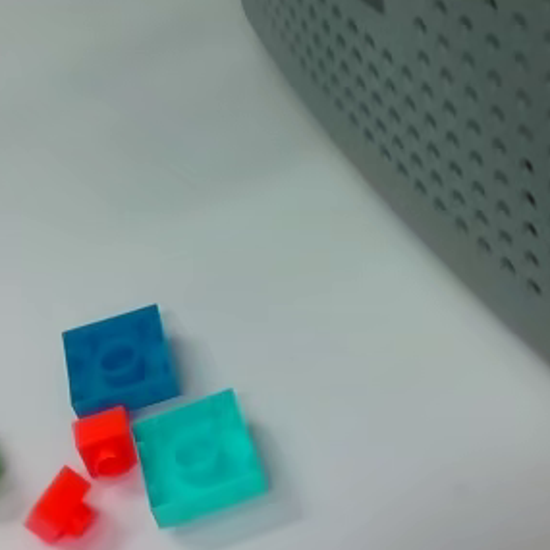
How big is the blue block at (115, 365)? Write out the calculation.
Actual size ≈ 3.1 cm
Endpoints: (71, 378), (169, 350)
Size in the image = √((169 - 71)² + (378 - 350)²) = 102 px
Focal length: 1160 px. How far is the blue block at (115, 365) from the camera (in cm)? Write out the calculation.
Distance from the camera = focal length × actual size / size in the image = 1160 × 3.1 / 102 = 35.3 cm
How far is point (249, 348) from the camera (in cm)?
36.1
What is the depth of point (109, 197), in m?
0.43
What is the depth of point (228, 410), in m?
0.33
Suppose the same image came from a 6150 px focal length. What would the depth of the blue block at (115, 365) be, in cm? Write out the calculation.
Distance from the camera = focal length × actual size / size in the image = 6150 × 3.1 / 102 = 186.9 cm
